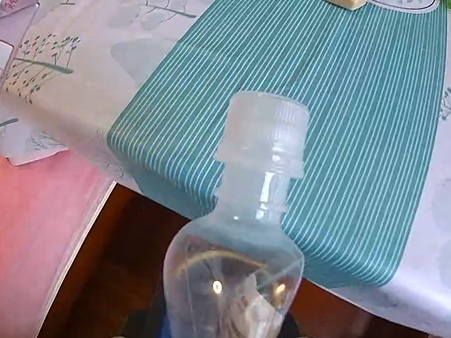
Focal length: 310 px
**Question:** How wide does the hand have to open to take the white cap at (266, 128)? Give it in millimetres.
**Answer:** It's about 28 mm across.

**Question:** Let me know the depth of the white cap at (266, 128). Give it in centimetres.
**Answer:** About 9.9 cm from the camera.

